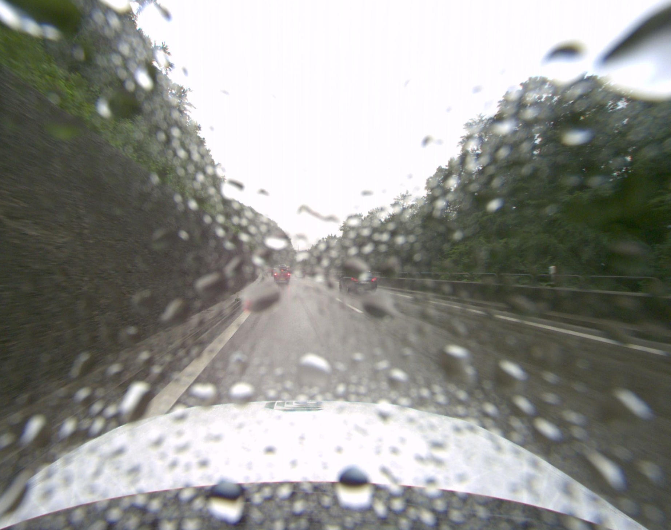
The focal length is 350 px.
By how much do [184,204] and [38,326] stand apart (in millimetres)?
9850

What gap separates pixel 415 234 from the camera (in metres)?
59.3

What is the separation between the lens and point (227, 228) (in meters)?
29.0

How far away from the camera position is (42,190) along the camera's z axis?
463cm

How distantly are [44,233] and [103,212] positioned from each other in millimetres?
1910

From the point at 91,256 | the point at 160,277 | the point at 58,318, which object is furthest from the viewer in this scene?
the point at 160,277

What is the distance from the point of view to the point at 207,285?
42.5 feet

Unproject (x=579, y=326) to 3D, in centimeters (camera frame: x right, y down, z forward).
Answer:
(598, 152, 969)

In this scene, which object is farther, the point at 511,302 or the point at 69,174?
the point at 511,302

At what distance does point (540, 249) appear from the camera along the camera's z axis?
2228 cm

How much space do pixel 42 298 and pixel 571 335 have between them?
1012 centimetres

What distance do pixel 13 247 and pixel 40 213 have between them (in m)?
0.89

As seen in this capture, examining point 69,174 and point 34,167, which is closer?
point 34,167

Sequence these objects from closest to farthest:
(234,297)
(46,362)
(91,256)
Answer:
(46,362) → (91,256) → (234,297)

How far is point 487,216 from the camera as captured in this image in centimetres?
2910

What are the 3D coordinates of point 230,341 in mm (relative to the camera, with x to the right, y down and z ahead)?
(-2235, 1595, 7191)

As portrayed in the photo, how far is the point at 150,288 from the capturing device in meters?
7.48

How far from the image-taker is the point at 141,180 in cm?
898

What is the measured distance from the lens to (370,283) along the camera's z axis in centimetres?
2078

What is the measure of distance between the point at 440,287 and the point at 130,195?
51.7 feet

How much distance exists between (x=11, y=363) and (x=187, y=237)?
8.94 meters

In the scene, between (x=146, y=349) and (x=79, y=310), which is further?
(x=146, y=349)

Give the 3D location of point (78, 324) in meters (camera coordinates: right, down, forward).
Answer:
(-3.65, 0.84, 4.56)
